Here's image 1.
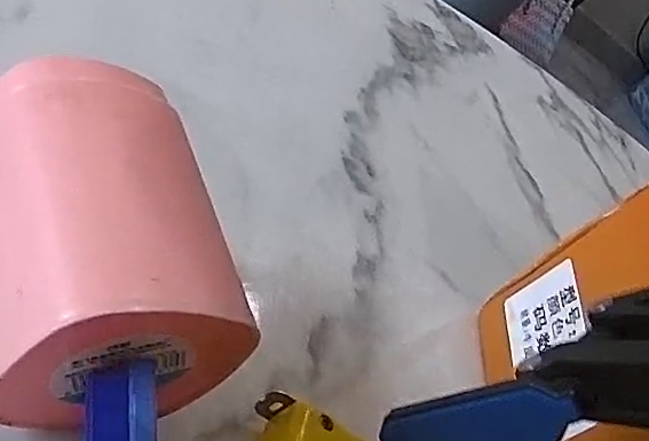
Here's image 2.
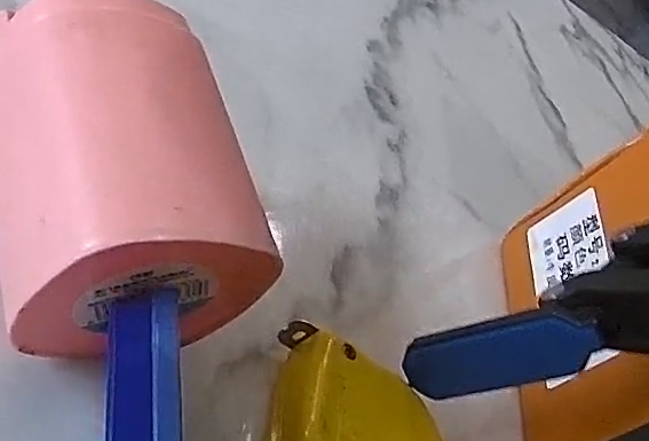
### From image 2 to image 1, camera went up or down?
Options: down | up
up

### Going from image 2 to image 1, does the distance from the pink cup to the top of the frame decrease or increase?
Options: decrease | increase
increase

